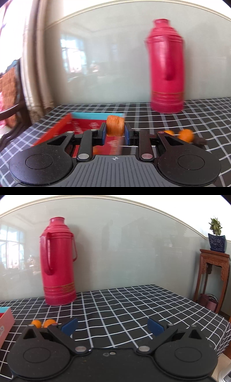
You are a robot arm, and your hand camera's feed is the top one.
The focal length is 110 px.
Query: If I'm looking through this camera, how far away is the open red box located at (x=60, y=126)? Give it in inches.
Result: That's 10.2 inches.
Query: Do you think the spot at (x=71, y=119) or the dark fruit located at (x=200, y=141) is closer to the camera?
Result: the dark fruit located at (x=200, y=141)
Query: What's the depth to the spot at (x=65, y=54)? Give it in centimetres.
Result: Roughly 52.5 centimetres.
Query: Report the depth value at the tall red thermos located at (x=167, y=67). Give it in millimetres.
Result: Around 297 millimetres.
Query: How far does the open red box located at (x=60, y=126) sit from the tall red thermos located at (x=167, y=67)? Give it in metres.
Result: Around 0.358 metres.
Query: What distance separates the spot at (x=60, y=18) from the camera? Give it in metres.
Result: I'd estimate 0.461 metres.
